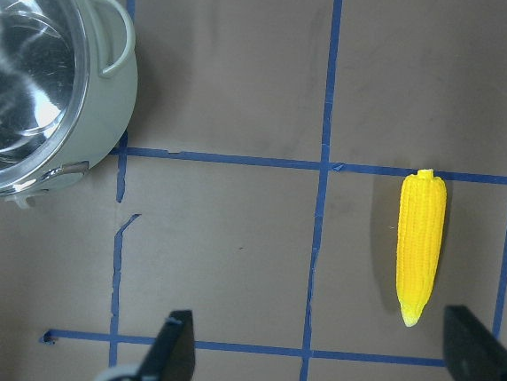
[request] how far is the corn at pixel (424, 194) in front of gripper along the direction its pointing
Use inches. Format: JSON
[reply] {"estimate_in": 11.6}
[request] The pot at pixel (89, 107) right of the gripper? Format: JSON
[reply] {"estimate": false}
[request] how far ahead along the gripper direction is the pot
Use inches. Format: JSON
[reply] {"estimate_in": 8.5}
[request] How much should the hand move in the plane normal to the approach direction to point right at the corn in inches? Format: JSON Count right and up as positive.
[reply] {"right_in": 5.4, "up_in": 0.0}
